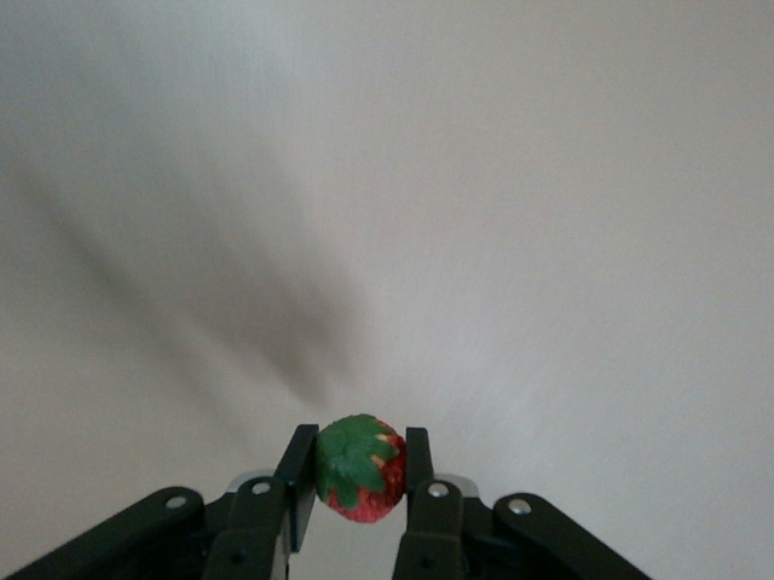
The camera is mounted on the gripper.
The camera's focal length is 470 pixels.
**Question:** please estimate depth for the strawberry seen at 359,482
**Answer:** 12.9 centimetres

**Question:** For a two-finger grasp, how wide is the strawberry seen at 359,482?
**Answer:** 2.7 centimetres

